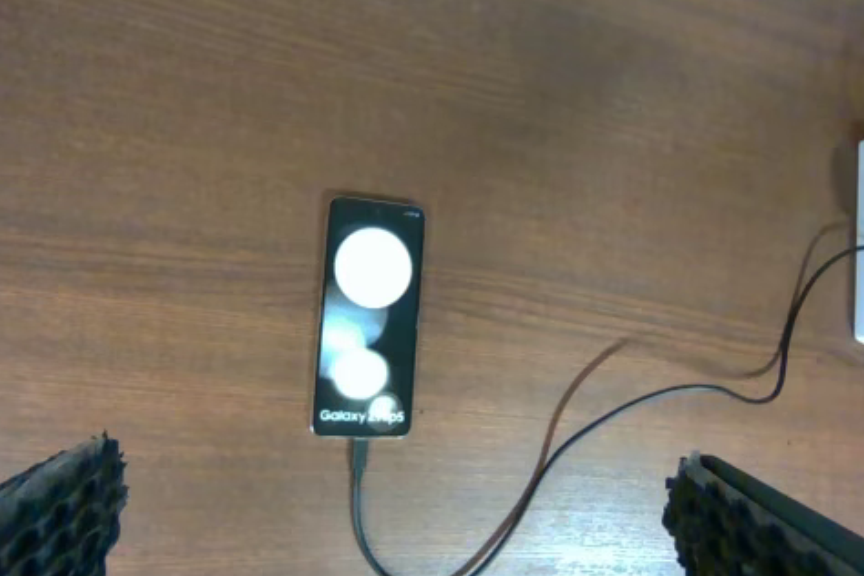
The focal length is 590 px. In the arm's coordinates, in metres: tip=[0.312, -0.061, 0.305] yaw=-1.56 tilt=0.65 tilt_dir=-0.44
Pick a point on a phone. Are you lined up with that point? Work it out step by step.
Phone: at (374, 250)
Spot straight below the gripper: (258, 375)
Gap right in the image ≈ 0.076 m
Gap up in the image ≈ 0.086 m
Image right, in the arm's axes = (cos(yaw), sin(yaw)) = (cos(-1.56), sin(-1.56)) = (0.011, -1.000)
Image up, in the arm's axes = (-sin(yaw), cos(yaw)) = (1.000, 0.011)
Move = gap right · image right + gap up · image up = 0.076 · (0.011, -1.000) + 0.086 · (1.000, 0.011) = (0.087, -0.075) m
Goal = tip + move = (0.312, -0.061) + (0.087, -0.075) = (0.399, -0.136) m
Distance to move = √(0.087² + (-0.075)²) = 0.115 m
Lined up (within 0.02 m)? 0.115 ≥ 0.02, so no
